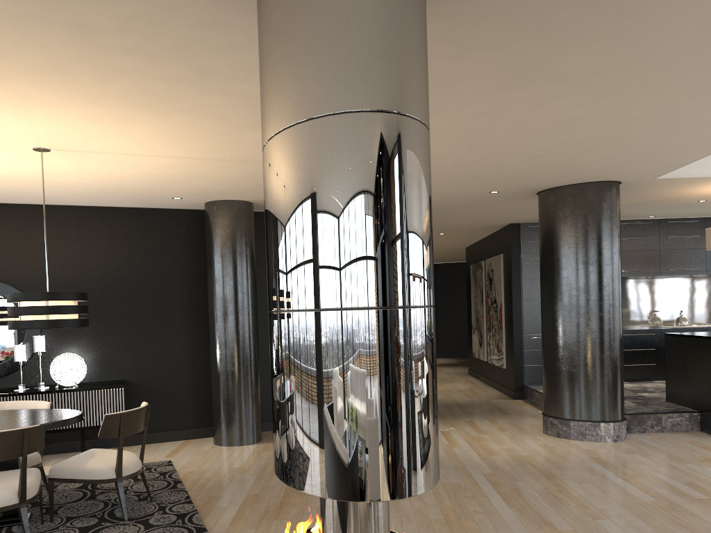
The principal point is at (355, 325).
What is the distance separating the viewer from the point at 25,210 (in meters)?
6.60

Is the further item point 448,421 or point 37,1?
point 448,421

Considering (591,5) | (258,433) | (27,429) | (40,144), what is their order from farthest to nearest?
(258,433)
(40,144)
(27,429)
(591,5)

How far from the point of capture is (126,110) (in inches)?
147

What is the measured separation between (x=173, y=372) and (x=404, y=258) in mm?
5845

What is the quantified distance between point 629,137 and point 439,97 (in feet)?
6.29

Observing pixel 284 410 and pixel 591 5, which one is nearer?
pixel 284 410

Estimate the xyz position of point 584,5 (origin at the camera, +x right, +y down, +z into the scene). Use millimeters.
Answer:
(968, -1351, 2586)

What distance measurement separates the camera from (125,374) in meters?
7.01

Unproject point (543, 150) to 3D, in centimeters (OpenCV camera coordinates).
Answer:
(154, -143, 502)

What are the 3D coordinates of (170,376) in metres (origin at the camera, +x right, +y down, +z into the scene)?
(-2.17, 0.60, 7.20)

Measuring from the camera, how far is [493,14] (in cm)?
264

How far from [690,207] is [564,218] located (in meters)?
3.01

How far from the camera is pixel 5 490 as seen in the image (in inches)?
153

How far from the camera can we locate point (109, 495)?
503cm

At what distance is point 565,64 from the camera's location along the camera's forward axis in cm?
323

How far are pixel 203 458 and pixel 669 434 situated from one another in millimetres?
5042

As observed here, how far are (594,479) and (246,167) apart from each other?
13.0 feet

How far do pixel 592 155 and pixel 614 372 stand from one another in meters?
2.40

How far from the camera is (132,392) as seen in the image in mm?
7039

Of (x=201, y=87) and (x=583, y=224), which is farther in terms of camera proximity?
(x=583, y=224)

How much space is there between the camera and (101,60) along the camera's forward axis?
2989mm

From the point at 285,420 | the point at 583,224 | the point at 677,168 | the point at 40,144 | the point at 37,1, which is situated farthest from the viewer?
the point at 583,224
